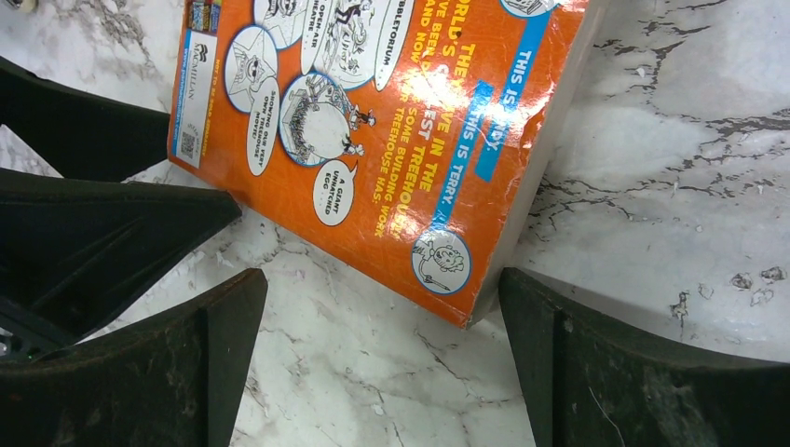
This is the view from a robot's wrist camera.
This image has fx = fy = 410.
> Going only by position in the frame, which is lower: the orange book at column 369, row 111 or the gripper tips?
The gripper tips.
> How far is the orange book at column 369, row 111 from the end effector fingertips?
Approx. 6.1 centimetres.
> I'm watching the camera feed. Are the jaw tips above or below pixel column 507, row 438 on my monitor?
Above.
